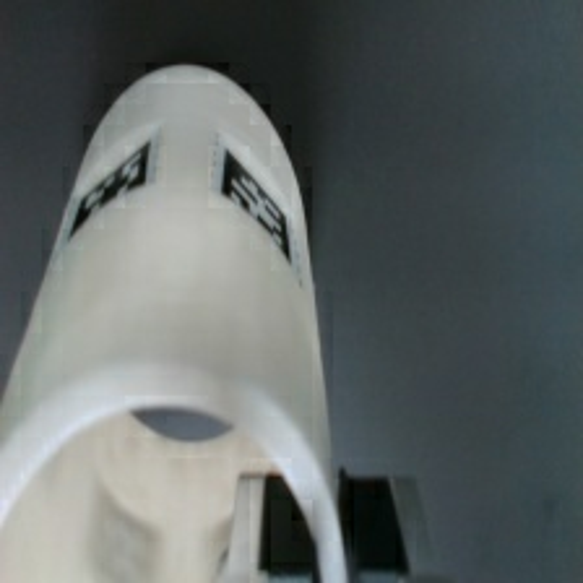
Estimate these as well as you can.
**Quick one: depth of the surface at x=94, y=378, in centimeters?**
6.8 cm

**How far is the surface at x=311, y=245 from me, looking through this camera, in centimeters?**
16.5 cm

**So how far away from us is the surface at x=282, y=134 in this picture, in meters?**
0.156 m

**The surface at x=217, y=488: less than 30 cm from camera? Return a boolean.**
true

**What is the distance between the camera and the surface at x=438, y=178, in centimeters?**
15.9 cm

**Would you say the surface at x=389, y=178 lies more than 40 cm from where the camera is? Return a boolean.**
false

